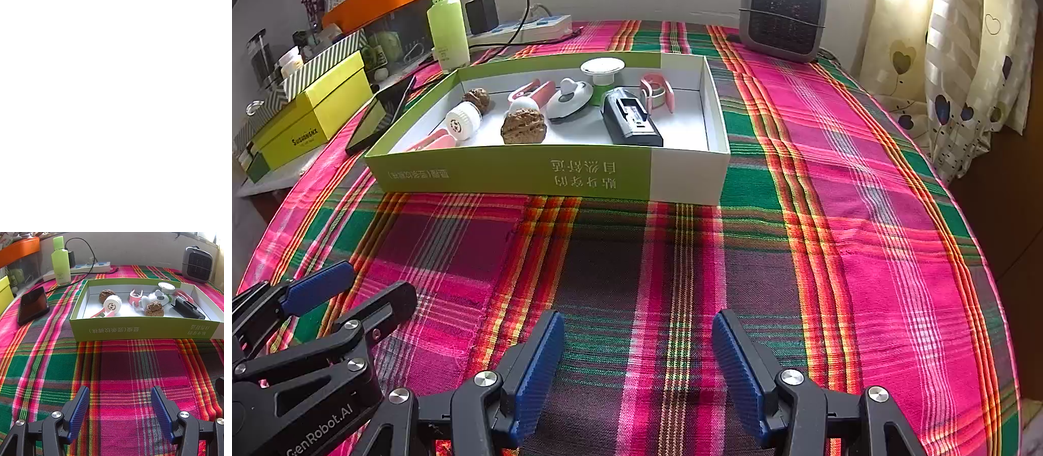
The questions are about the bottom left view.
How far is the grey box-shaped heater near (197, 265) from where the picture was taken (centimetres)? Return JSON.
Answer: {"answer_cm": 32.9}
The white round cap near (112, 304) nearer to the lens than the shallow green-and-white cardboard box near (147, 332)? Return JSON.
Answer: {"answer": false}
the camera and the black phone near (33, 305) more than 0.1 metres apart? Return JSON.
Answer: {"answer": true}
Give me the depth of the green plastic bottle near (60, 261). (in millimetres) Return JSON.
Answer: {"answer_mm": 294}
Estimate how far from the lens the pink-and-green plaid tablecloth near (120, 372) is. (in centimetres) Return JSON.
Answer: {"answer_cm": 13.7}
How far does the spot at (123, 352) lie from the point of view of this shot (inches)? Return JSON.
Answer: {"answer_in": 6.1}
